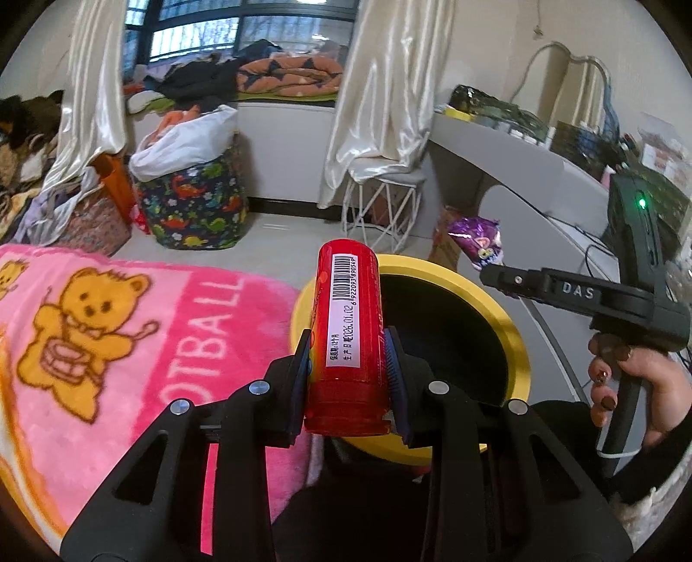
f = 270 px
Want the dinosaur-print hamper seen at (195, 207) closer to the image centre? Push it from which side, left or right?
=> left
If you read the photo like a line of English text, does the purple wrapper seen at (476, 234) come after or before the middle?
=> after
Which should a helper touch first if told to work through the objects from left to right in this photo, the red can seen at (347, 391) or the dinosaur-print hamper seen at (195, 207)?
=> the dinosaur-print hamper
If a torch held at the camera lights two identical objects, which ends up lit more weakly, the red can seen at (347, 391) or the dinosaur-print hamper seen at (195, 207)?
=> the dinosaur-print hamper
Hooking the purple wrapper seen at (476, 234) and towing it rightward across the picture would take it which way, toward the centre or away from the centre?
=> away from the centre
